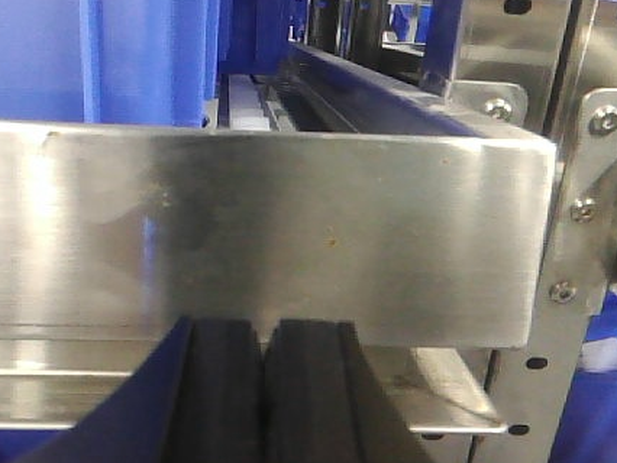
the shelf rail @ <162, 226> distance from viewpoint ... 0.22 m.
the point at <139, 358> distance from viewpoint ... 0.24 m.
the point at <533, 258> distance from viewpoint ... 0.23 m.
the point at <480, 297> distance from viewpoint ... 0.24 m.
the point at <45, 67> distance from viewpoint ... 0.23 m.
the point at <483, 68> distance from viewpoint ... 0.34 m.
